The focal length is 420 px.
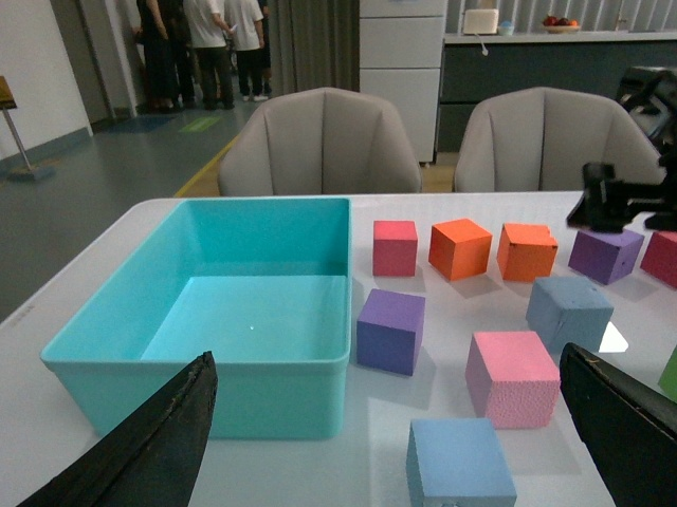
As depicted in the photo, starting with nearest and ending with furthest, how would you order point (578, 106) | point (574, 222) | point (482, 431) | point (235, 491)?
point (482, 431) → point (235, 491) → point (574, 222) → point (578, 106)

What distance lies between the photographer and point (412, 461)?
1.015 feet

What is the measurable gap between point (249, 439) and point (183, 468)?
1.032 ft

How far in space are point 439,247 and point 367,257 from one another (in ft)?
0.37

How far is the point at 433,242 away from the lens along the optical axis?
1.961 feet

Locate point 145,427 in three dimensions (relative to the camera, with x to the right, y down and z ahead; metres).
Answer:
(-0.034, 0.030, 0.074)

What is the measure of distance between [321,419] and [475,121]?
90.2cm

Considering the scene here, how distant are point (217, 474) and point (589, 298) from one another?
0.39 metres

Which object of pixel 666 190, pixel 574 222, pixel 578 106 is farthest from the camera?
pixel 578 106

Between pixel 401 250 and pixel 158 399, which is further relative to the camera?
pixel 401 250

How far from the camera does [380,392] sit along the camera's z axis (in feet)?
1.36

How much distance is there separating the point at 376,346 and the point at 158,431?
35.6cm

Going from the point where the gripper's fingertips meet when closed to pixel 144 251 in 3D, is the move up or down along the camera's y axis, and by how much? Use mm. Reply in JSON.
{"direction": "up", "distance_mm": 30}

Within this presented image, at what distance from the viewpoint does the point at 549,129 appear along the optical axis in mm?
1031

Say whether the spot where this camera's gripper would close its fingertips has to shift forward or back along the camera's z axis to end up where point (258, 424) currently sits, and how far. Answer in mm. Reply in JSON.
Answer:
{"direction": "forward", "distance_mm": 251}

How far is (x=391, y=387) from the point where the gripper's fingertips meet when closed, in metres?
0.34

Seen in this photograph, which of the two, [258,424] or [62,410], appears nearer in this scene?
[258,424]

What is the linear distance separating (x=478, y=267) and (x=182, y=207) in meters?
0.42

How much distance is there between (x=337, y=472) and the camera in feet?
1.13

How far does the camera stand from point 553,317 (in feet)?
1.42

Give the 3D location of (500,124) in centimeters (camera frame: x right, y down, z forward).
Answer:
(39.6, -33.0, 102.3)

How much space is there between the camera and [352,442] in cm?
36.7

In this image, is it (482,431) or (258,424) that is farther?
(258,424)

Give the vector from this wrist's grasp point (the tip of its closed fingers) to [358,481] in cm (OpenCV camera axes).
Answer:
(0.7, 15.6, 23.5)

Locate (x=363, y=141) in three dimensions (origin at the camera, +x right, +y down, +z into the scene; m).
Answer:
(0.063, -0.297, 1.056)

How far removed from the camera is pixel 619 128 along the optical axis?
97.8 cm

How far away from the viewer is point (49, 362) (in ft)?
1.03
